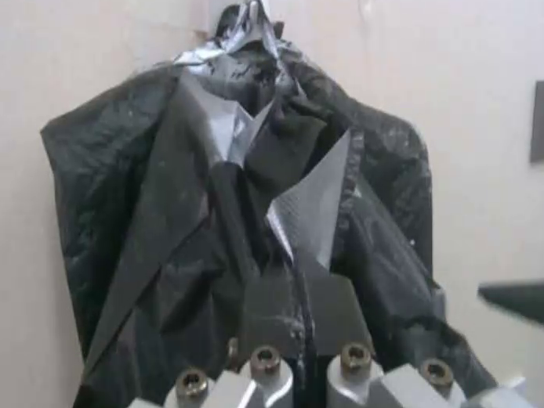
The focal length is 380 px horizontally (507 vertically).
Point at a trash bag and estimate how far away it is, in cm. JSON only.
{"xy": [226, 165], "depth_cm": 20.3}
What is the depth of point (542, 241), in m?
0.595
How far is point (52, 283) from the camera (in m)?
0.287
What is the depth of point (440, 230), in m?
0.479
